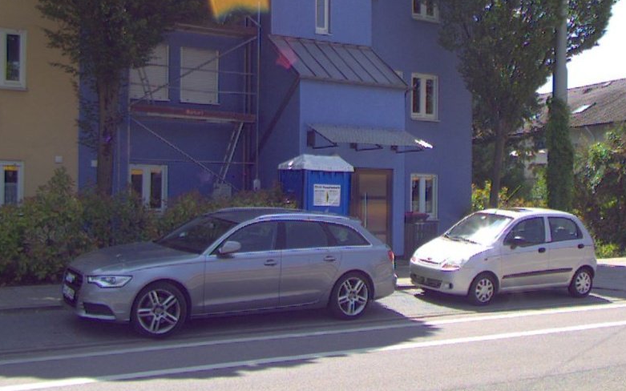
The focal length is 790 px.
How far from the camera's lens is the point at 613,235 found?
94.7 feet

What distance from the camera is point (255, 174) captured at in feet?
62.1

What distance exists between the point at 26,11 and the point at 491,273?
434 inches

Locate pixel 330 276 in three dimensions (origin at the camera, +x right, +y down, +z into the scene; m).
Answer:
(0.25, 1.10, 11.19)

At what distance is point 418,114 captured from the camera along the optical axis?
72.8ft

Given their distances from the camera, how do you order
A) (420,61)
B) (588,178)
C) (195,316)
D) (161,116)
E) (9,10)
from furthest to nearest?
(588,178) → (420,61) → (161,116) → (9,10) → (195,316)

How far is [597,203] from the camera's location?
31.2 m

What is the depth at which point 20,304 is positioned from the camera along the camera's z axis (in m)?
10.9

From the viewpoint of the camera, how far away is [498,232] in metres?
13.2

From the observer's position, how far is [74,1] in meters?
14.3

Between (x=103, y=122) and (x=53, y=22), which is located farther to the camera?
(x=53, y=22)

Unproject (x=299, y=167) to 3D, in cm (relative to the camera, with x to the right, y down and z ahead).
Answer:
(-27, -51, 1519)

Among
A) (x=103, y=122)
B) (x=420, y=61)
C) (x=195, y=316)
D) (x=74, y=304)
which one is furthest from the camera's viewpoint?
(x=420, y=61)

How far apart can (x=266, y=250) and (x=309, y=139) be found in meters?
7.12

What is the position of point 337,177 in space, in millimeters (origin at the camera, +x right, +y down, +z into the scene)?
(498, -353, 15754)

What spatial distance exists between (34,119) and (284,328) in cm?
939

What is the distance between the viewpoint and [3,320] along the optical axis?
1019 centimetres

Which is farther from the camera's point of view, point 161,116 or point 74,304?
point 161,116

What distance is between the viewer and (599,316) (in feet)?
35.4

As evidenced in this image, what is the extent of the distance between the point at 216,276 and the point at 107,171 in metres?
8.32

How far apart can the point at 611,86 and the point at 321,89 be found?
43.5 metres

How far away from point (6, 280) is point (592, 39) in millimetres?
15677

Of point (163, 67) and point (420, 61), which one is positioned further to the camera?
point (420, 61)
